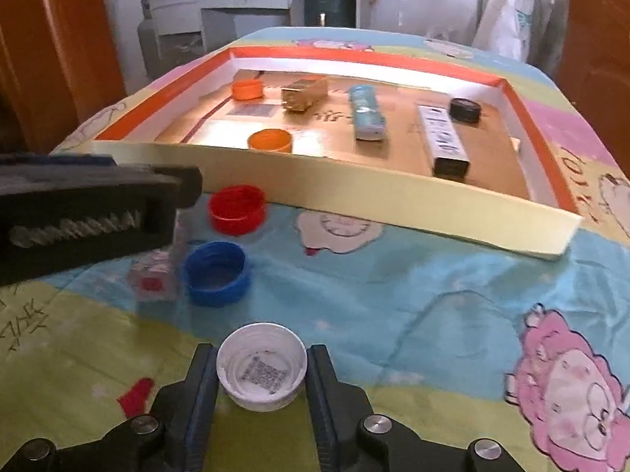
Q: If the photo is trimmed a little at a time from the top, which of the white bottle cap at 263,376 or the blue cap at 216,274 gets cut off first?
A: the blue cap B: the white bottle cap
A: A
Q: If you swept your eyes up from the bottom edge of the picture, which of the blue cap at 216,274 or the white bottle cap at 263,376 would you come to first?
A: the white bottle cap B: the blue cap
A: A
